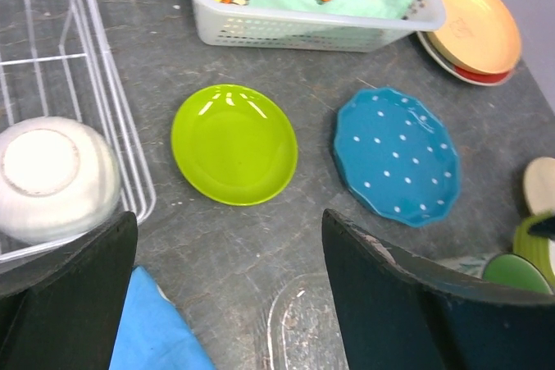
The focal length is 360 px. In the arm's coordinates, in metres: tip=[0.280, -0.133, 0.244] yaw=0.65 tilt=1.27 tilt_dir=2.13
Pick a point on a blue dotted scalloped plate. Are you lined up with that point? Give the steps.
Blue dotted scalloped plate: at (394, 152)
Where the gripper would land if lowered vertically: (167, 275)
Error right in the image ≈ 0.296 m
Error up in the image ≈ 0.167 m
Image right, in the arm's axes = (cos(yaw), sin(yaw)) = (cos(0.65), sin(0.65)) = (0.796, 0.605)
Image up, in the arm's axes = (-sin(yaw), cos(yaw)) = (-0.605, 0.796)
Move = error right × image right + error up × image up = 0.296 × (0.796, 0.605) + 0.167 × (-0.605, 0.796) = (0.135, 0.312) m
Goal = tip + move = (0.280, -0.133) + (0.135, 0.312) = (0.415, 0.179) m
Length of the move = √(0.135² + 0.312²) = 0.340 m
Lined up (within 0.02 m)? 0.340 ≥ 0.02, so no
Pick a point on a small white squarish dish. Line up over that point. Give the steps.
Small white squarish dish: at (47, 175)
Where the gripper would land if lowered vertically: (167, 275)
Error right in the image ≈ -0.105 m
Error up in the image ≈ 0.062 m
Image right, in the arm's axes = (cos(yaw), sin(yaw)) = (cos(0.65), sin(0.65)) = (0.796, 0.605)
Image up, in the arm's axes = (-sin(yaw), cos(yaw)) = (-0.605, 0.796)
Move = error right × image right + error up × image up = -0.105 × (0.796, 0.605) + 0.062 × (-0.605, 0.796) = (-0.121, -0.014) m
Goal = tip + move = (0.280, -0.133) + (-0.121, -0.014) = (0.159, -0.147) m
Length of the move = √((-0.121)² + (-0.014)²) = 0.122 m
Lined up to begin with (within 0.02 m)? 0.122 ≥ 0.02, so no
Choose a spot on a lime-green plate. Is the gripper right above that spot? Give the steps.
Lime-green plate: at (233, 134)
Where the gripper would land if lowered vertically: (167, 275)
Error right in the image ≈ 0.068 m
Error up in the image ≈ 0.163 m
Image right, in the arm's axes = (cos(yaw), sin(yaw)) = (cos(0.65), sin(0.65)) = (0.796, 0.605)
Image up, in the arm's axes = (-sin(yaw), cos(yaw)) = (-0.605, 0.796)
Move = error right × image right + error up × image up = 0.068 × (0.796, 0.605) + 0.163 × (-0.605, 0.796) = (-0.044, 0.171) m
Goal = tip + move = (0.280, -0.133) + (-0.044, 0.171) = (0.236, 0.038) m
Length of the move = √((-0.044)² + 0.171²) = 0.177 m
Lined up (within 0.02 m)? 0.177 ≥ 0.02, so no
